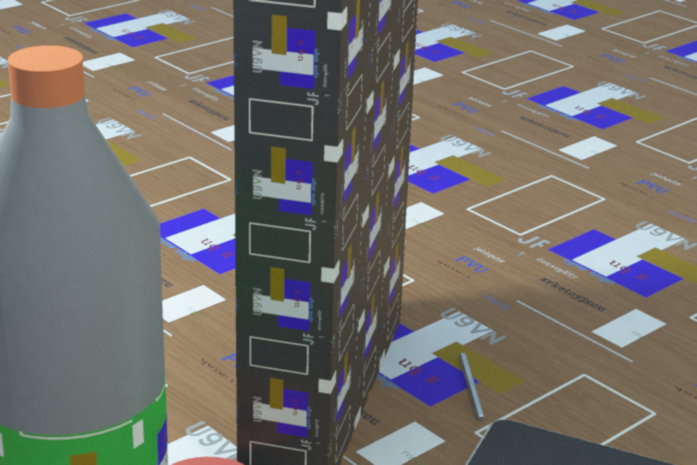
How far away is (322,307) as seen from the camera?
77.0cm

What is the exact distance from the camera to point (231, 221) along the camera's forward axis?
44.78 inches

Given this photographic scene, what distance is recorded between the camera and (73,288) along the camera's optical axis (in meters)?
0.580

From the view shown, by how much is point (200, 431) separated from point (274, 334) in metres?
0.127

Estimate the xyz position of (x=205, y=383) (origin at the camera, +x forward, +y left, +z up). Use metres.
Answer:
(0.929, 0.094, -0.099)

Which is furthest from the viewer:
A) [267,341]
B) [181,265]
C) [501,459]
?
[181,265]

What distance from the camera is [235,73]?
2.363ft

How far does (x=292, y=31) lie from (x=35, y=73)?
17.2 cm

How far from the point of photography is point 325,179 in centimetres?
73.5

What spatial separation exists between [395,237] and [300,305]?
0.177m

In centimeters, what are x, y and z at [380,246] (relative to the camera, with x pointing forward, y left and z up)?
(88.5, -2.0, -0.9)

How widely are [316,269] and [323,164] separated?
0.204ft

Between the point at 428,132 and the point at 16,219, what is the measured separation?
0.768 meters

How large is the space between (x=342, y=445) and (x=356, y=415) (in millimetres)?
36

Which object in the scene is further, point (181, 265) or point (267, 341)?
point (181, 265)

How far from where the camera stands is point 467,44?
5.009 ft

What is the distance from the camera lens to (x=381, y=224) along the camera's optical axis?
2.884 feet

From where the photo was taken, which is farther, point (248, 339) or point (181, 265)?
point (181, 265)

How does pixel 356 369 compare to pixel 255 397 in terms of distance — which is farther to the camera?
pixel 356 369

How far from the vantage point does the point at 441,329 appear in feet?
3.274

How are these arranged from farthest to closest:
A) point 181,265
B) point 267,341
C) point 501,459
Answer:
1. point 181,265
2. point 501,459
3. point 267,341

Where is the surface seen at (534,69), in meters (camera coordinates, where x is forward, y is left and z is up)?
(1.466, -0.193, 0.169)

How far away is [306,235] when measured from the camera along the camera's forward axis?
752 mm
